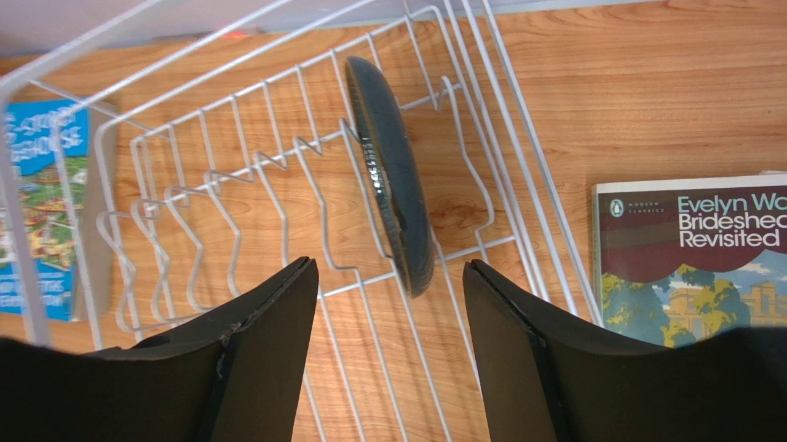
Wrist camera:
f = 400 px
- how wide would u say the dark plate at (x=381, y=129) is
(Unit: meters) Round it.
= 0.02
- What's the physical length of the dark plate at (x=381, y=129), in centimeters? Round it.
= 12
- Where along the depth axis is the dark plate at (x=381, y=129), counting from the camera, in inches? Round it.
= 7
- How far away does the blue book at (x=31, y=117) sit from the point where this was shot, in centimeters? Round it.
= 37
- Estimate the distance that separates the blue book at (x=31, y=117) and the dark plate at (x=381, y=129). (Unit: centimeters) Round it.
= 39
